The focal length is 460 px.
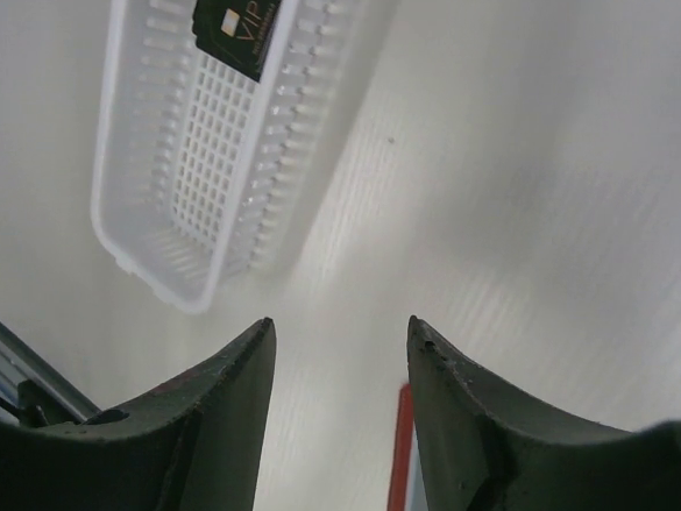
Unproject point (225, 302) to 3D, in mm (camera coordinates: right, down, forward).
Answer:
(-74, 30, 295)

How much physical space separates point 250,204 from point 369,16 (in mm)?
104

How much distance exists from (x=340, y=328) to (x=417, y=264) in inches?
2.40

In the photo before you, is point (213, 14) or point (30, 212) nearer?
point (213, 14)

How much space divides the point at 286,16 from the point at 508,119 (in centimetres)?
9.9

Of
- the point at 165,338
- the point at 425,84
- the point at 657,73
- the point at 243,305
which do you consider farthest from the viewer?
the point at 165,338

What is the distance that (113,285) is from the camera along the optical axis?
356 mm

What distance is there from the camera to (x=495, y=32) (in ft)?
0.586

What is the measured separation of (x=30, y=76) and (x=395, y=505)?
1.300ft

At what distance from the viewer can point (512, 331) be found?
0.661 ft

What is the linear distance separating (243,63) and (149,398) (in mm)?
198

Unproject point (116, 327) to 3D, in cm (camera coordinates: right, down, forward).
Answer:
(-17.9, 5.8, 36.7)

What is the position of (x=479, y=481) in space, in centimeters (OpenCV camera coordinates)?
(2.1, 3.5, 6.8)

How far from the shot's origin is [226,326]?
0.299 metres

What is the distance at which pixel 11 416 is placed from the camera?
0.494m

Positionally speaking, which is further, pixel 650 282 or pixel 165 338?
pixel 165 338

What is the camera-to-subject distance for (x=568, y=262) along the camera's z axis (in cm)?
18.3

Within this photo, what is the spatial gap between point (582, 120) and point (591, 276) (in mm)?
61

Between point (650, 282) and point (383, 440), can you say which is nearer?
point (650, 282)

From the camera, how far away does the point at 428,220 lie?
0.691ft

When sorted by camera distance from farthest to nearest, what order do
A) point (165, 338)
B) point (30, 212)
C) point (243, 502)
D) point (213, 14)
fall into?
1. point (30, 212)
2. point (165, 338)
3. point (213, 14)
4. point (243, 502)

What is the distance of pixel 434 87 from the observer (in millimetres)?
196

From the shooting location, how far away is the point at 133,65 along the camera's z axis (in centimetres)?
25.1
